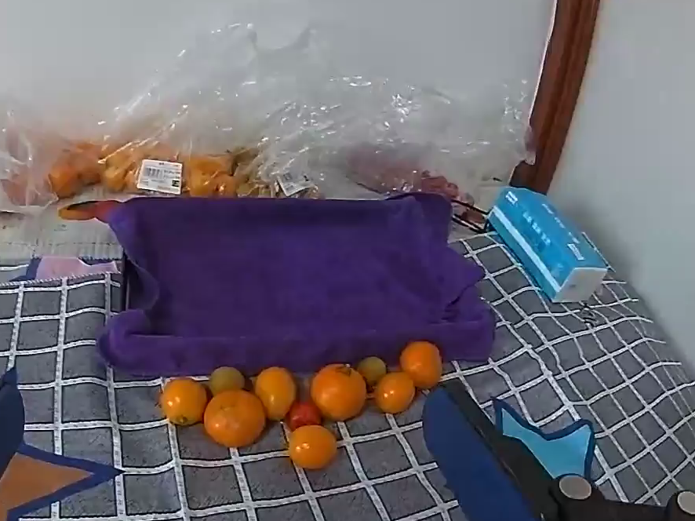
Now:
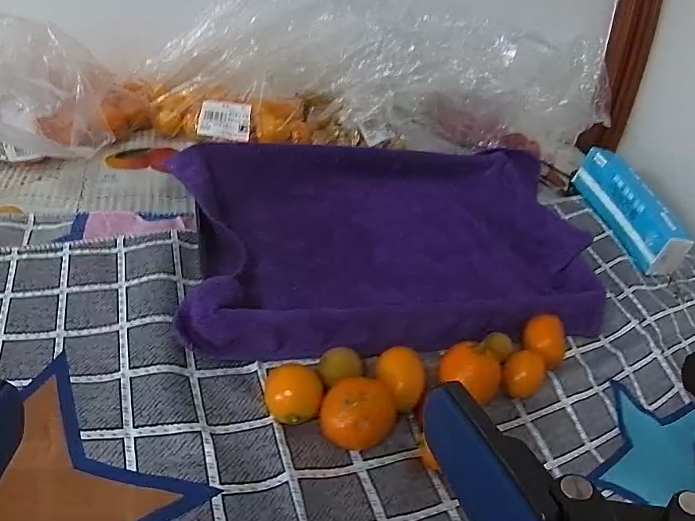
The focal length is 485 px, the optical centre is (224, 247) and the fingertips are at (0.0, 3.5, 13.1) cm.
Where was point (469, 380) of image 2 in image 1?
[333, 396]
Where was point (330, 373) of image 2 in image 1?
[216, 386]
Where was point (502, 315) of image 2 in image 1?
[379, 342]
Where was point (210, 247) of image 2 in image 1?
[134, 286]
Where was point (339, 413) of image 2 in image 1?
[215, 416]
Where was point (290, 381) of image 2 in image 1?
[179, 390]
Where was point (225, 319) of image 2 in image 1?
[134, 343]
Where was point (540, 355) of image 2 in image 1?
[411, 376]
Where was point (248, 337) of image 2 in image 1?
[152, 357]
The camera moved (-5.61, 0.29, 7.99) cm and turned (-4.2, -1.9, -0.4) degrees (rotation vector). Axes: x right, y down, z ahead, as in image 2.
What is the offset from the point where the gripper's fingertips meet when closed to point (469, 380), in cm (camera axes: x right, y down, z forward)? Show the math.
In image 1: (333, 396)
Lens distortion: too large to triangulate
Depth by eye ≈ 25.0 cm
Right of the camera ≈ 14.3 cm
Down from the camera ≈ 7.8 cm
Offset = (right, down, depth) - fingertips = (14.3, 7.8, 25.0) - (0.0, 3.5, 13.1) = (14.3, 4.3, 11.9) cm
Between the fingers? no
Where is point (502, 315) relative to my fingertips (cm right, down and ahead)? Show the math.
In image 1: (379, 342)
Lens distortion: too large to triangulate
Depth by eye ≈ 29.0 cm
Right of the camera ≈ 19.0 cm
Down from the camera ≈ 4.7 cm
Offset = (right, down, depth) - fingertips = (19.0, 4.7, 29.0) - (0.0, 3.5, 13.1) = (19.0, 1.2, 15.9) cm
Between the fingers? no
